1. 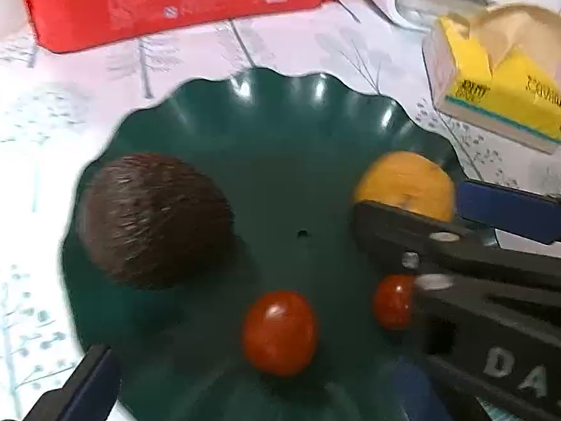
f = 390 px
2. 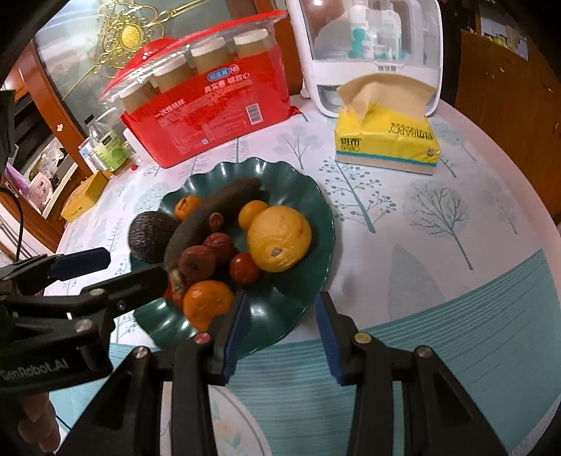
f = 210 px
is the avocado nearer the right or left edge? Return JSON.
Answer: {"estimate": "left"}
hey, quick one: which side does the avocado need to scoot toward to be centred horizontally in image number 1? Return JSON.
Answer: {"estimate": "right"}
